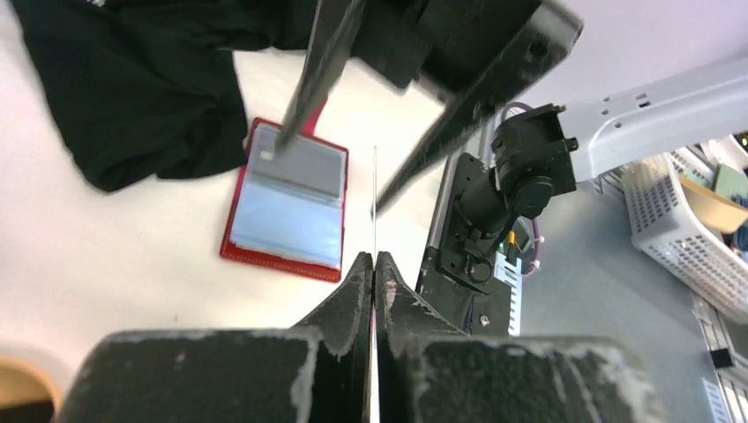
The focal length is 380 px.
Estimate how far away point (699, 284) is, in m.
0.621
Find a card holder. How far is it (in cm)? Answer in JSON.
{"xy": [284, 237], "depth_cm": 32.2}
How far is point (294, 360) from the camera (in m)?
0.032
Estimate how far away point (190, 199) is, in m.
0.310
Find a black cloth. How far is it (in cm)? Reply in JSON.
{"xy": [133, 61], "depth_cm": 31.1}
